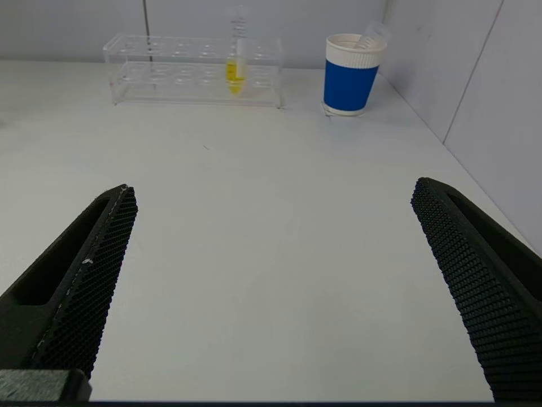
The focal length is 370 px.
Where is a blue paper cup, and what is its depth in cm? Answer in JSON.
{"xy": [352, 63], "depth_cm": 45.4}
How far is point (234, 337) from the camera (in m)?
0.238
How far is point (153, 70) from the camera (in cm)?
58.2
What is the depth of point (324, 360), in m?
0.227
